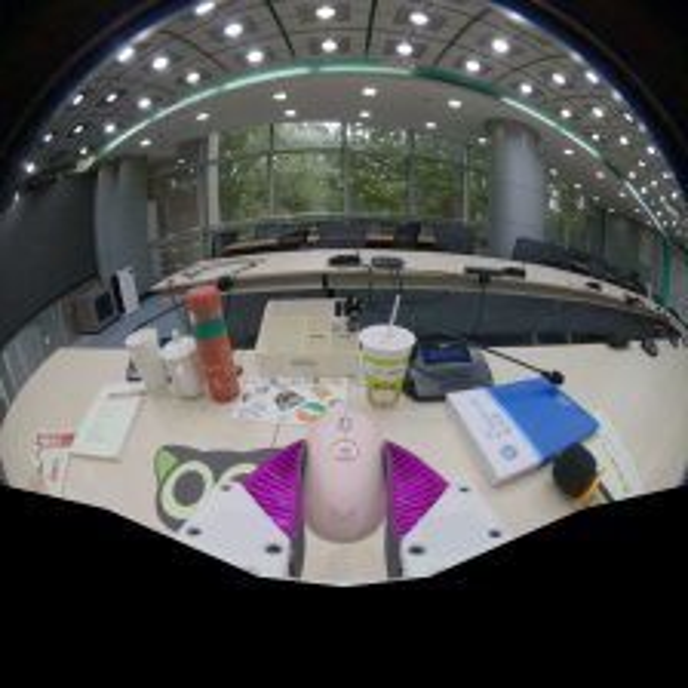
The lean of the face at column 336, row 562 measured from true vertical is 90 deg.
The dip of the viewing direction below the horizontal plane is 28 deg.
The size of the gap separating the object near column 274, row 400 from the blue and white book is 18.6 centimeters.
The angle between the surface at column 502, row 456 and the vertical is 87 deg.
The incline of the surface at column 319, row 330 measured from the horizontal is 27 deg.
